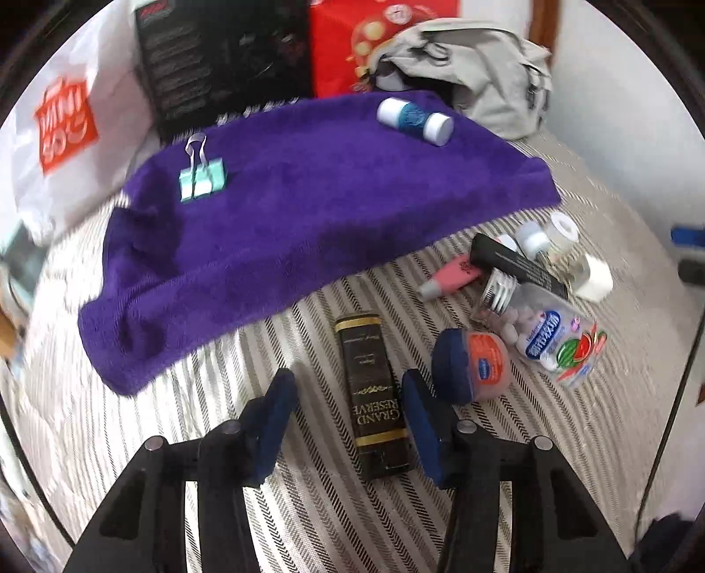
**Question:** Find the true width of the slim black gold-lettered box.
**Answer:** I'd say 22 mm.

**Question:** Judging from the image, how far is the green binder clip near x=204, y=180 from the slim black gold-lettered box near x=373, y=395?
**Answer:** Best guess: 211 mm.

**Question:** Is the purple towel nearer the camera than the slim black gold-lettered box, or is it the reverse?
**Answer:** It's the slim black gold-lettered box.

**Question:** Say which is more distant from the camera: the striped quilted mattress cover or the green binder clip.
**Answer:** The green binder clip is the farther one.

